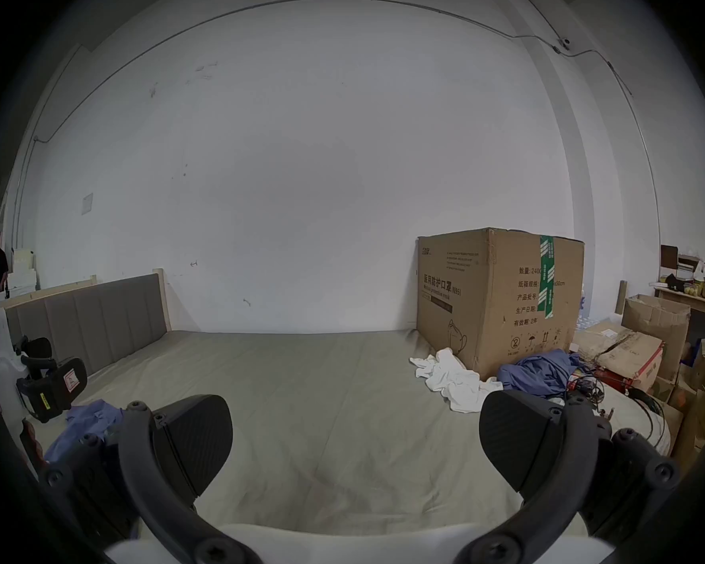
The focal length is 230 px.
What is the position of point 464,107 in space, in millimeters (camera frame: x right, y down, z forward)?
(712, -1128, 1053)

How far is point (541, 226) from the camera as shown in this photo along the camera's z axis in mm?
1175

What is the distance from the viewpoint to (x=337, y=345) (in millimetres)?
1008

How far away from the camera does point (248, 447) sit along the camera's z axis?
0.39 metres

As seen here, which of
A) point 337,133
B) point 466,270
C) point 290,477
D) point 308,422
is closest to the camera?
point 290,477

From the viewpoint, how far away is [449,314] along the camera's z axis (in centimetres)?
81.0

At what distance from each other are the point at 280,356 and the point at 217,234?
2.466 feet

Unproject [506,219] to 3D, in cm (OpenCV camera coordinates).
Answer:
(95.2, -39.0, 116.1)

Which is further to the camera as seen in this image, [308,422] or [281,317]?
[281,317]

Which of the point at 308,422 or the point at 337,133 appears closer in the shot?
the point at 308,422

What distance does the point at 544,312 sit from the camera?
58.4 centimetres

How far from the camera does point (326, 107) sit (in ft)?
3.39

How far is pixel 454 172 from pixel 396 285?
0.74 m

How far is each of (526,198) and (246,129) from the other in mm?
1802

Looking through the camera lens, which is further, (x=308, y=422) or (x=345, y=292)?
(x=345, y=292)

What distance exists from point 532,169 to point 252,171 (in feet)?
5.92

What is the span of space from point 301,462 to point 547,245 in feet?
3.02

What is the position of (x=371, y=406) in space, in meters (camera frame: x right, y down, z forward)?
(0.050, 0.345, 0.567)

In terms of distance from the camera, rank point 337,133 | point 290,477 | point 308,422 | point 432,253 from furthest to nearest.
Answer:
point 337,133 > point 432,253 > point 308,422 > point 290,477

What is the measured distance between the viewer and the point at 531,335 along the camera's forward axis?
592mm

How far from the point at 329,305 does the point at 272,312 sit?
313 mm

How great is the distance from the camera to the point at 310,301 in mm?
1170

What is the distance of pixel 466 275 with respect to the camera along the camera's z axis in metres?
0.68
